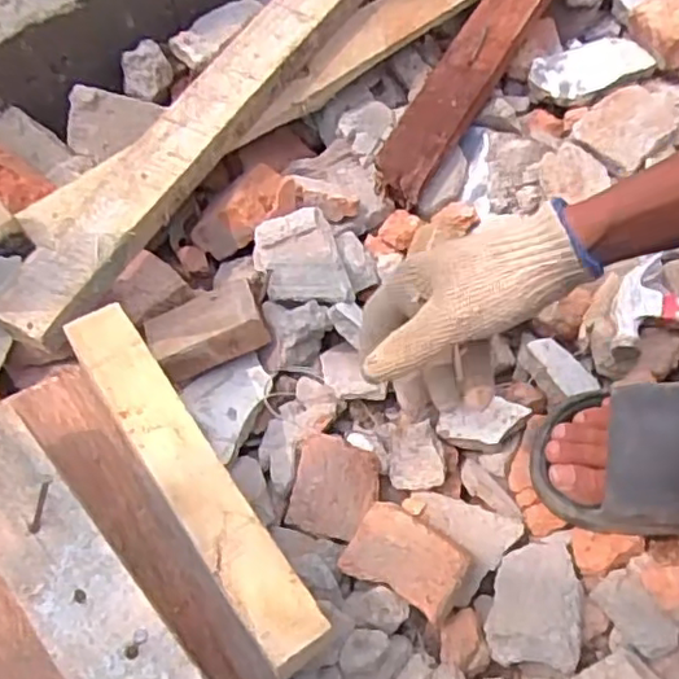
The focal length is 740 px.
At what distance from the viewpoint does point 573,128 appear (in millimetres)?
739

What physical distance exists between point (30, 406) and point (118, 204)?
0.177m

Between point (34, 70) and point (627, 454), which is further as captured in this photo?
point (34, 70)

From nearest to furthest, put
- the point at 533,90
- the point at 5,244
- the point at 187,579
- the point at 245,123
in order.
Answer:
the point at 187,579
the point at 5,244
the point at 245,123
the point at 533,90

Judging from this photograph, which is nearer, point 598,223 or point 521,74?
point 598,223

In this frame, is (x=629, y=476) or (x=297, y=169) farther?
(x=297, y=169)

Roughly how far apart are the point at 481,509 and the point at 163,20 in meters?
0.572

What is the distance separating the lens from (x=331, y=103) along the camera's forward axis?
2.510 feet

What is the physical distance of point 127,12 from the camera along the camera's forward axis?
74.1cm

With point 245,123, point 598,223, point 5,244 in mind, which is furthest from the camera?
point 245,123

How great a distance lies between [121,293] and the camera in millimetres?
663

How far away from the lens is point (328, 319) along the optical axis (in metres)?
0.641

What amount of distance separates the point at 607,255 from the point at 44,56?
566mm

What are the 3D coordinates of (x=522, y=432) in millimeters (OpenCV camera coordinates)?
(152, 77, 607)

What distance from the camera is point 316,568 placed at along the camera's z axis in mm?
536

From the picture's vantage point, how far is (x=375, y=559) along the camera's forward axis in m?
0.542

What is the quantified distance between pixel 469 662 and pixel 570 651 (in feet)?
0.233

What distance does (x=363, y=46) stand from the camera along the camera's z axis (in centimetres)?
74.9

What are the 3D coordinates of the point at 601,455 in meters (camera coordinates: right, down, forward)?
(0.193, 0.085, 0.537)

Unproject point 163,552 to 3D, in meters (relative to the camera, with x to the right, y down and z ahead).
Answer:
(-0.119, 0.145, 0.511)

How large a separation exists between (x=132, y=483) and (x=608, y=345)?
391 millimetres

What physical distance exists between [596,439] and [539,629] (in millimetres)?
142

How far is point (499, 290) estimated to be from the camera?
1.351 feet
